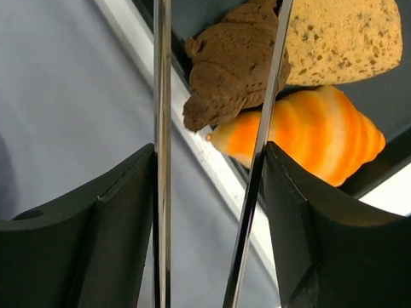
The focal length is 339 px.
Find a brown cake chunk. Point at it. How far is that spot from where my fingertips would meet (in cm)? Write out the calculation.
Where the fingertips would meet: pixel (210, 149), depth ≈ 14.9 cm
Brown cake chunk: pixel (229, 69), depth ≈ 21.9 cm
Forward = object depth − fingertip depth = 21.9 − 14.9 = 7.0 cm
Right of the fingertips ≈ 1.0 cm
Down from the fingertips ≈ -4.3 cm
Straight-line distance = √(forward² + right² + down²) = √(7.0² + 1.0² + (-4.3)²) = 8.3 cm
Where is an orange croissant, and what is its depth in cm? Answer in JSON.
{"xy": [314, 133], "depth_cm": 24.0}
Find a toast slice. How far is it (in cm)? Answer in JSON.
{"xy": [340, 31], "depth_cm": 26.5}
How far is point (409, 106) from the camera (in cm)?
31.3
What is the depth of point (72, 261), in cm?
6.2
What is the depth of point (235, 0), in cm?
26.9
